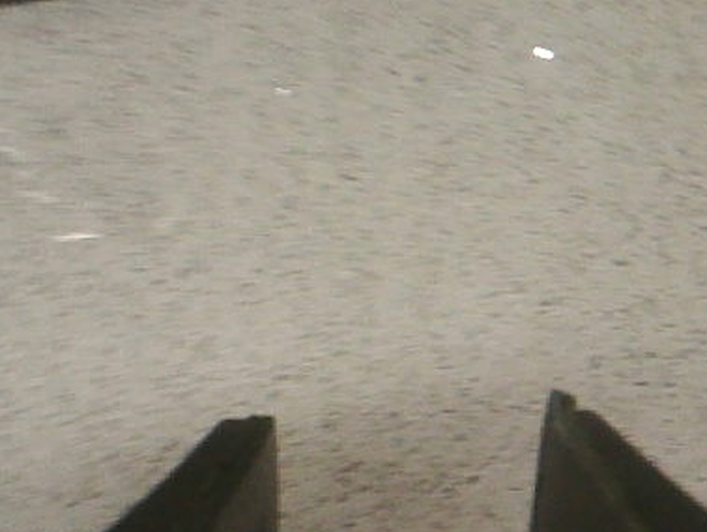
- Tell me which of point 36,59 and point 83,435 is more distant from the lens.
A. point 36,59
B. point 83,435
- A.
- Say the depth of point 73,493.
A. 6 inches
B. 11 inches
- B.
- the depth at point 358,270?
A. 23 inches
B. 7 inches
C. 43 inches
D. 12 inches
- D.
